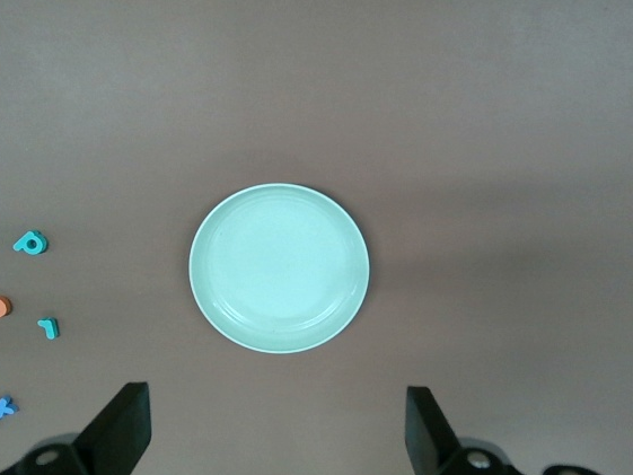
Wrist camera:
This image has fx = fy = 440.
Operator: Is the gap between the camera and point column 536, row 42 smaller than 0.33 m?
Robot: no
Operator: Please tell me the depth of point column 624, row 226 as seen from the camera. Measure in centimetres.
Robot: 49.9 cm
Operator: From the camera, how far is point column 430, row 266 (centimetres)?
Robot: 50.8 cm
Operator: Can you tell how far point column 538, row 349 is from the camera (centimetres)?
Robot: 53.8 cm
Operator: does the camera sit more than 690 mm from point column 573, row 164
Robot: no
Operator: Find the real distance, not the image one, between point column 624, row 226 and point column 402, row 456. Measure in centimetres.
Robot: 39.3 cm
